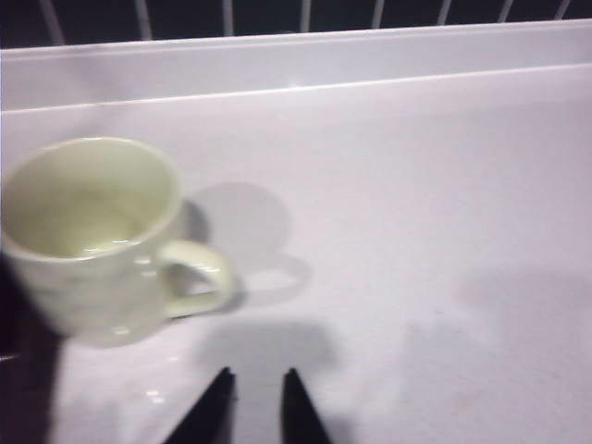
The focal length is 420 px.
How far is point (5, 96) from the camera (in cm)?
39.7
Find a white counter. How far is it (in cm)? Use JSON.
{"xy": [434, 212], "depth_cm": 34.9}
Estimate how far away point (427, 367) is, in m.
0.258
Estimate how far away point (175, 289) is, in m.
0.246
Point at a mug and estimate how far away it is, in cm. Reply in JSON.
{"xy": [92, 239], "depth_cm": 28.6}
